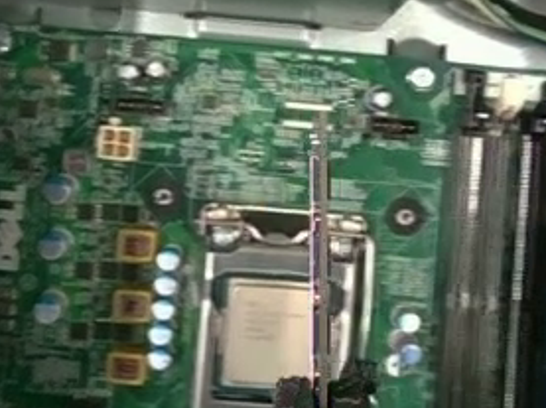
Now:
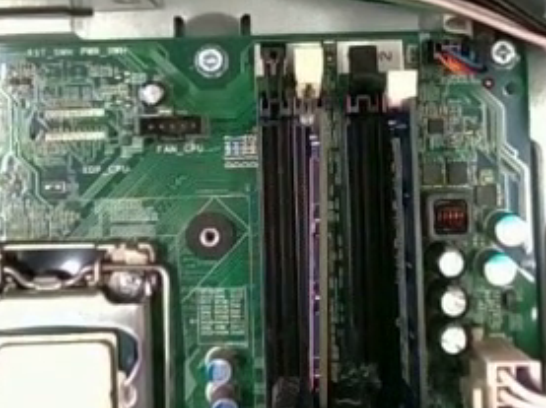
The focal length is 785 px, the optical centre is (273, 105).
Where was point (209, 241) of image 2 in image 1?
[405, 220]
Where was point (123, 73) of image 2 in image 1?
[350, 79]
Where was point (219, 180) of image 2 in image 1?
[417, 173]
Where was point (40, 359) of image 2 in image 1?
[266, 298]
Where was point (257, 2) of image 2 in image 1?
[450, 35]
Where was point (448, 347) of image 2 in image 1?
out of view
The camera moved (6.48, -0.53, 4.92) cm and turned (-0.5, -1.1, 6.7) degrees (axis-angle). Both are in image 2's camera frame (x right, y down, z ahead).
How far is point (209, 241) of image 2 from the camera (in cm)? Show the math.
Same point in image 1: (405, 220)
Lens distortion: small
Without the rotation = (405, 220) rotated by (0.5, 1.1, -6.7) degrees = (433, 196)
Parallax in x = 433 - 209 = 224 px
Pixels from centre = 433 - 273 = 160 px
Depth = (focal length * move right - pixels from centre * move ahead) / parallax = (785 * 6.48 - 160 * 4.92) / 224 = (5086.8 - 787.2) / 224 = 4299.6 / 224 = 19.2 cm
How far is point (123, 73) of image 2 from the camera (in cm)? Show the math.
Same point in image 1: (350, 79)
Lens distortion: small
Without the rotation = (350, 79) rotated by (0.5, 1.1, -6.7) degrees = (361, 62)
Parallax in x = 361 - 123 = 238 px
Pixels from centre = 361 - 273 = 88 px
Depth = (focal length * move right - pixels from centre * move ahead) / parallax = (785 * 6.48 - 88 * 4.92) / 238 = (5086.8 - 432.96) / 238 = 4653.84 / 238 = 19.6 cm
